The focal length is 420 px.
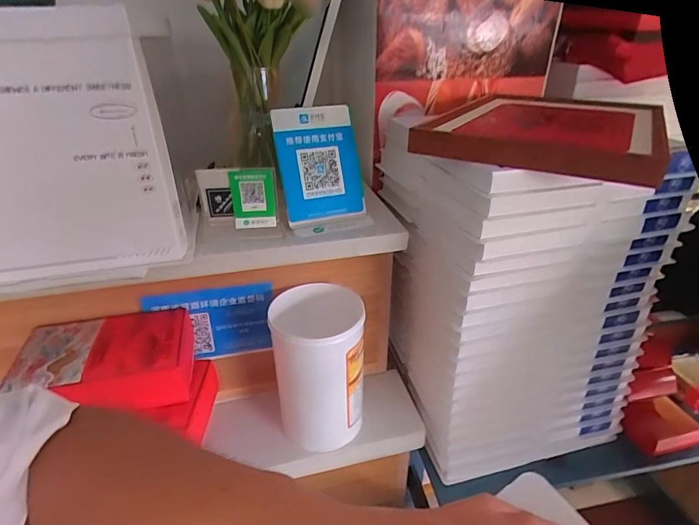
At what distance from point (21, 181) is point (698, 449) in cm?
106.1

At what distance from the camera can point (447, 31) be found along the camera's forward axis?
713 mm

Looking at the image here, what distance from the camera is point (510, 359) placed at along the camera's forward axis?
586mm

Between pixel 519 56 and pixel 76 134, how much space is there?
2.232 feet

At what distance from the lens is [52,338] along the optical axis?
529 millimetres

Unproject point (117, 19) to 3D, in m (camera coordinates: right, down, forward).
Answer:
(-0.199, -0.208, 0.358)

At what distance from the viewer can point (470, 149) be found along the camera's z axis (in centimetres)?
47.0

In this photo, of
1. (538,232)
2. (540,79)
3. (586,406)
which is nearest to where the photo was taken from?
(538,232)

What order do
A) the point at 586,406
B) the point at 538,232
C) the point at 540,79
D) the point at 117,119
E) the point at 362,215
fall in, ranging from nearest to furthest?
1. the point at 117,119
2. the point at 538,232
3. the point at 362,215
4. the point at 586,406
5. the point at 540,79

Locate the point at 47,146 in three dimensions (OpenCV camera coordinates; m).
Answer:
(-0.289, -0.111, 0.398)

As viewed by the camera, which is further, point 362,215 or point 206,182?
point 362,215

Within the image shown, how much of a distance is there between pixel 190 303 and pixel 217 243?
0.106 m

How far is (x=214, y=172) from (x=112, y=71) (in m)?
0.159

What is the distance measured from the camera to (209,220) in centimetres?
54.3

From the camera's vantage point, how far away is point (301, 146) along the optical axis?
0.558 m

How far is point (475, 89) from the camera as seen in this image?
0.743 metres

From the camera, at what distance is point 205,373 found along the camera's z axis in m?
0.592

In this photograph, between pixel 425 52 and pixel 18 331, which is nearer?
pixel 18 331

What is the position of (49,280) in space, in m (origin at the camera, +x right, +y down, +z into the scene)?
(-0.325, 0.019, 0.451)

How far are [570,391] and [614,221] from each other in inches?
11.42

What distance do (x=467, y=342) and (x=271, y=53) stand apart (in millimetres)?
491

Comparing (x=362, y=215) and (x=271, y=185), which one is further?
(x=362, y=215)

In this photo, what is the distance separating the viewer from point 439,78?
711 millimetres
